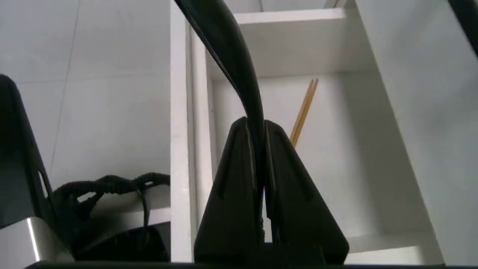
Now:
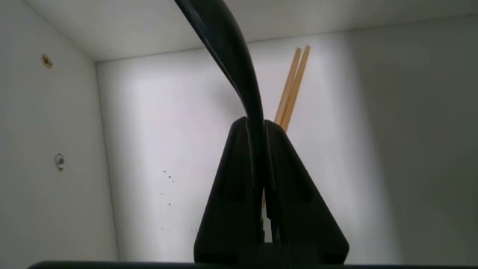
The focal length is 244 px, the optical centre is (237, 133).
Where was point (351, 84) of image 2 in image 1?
[342, 100]
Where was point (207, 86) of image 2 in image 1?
[267, 97]
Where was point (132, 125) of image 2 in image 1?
[230, 113]
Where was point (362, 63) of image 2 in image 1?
[348, 90]
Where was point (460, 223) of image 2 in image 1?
[405, 176]
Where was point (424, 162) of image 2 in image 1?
[384, 143]
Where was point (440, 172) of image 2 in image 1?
[393, 149]
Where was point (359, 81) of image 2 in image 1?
[346, 99]
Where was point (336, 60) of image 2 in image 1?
[334, 88]
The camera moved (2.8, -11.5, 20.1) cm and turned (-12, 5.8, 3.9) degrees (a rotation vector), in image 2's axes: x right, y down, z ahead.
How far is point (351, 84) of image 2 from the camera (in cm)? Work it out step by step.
In image 1: (342, 100)
Lens distortion: small
Corrected for the turn = (342, 100) rotated by (12, -5.8, -3.9) degrees = (314, 41)
Disparity in y = 41 - 84 = -43 px
Pixels from centre = 41 - 133 = -92 px
Depth = (focal length * move down - pixels from centre * move ahead) / disparity = (244 * (-11.5) - (-92) * 20.1) / (-43) = (-2806 - (-1849.2)) / (-43) = -956.8 / (-43) = 22.3 cm
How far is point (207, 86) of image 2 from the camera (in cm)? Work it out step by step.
In image 1: (267, 97)
Lens distortion: small
Corrected for the turn = (267, 97) rotated by (12, -5.8, -3.9) degrees = (239, 42)
Disparity in y = 42 - 86 = -44 px
Pixels from centre = 42 - 133 = -91 px
Depth = (focal length * move down - pixels from centre * move ahead) / disparity = (244 * (-11.5) - (-91) * 20.1) / (-44) = (-2806 - (-1829.1)) / (-44) = -976.9 / (-44) = 22.2 cm
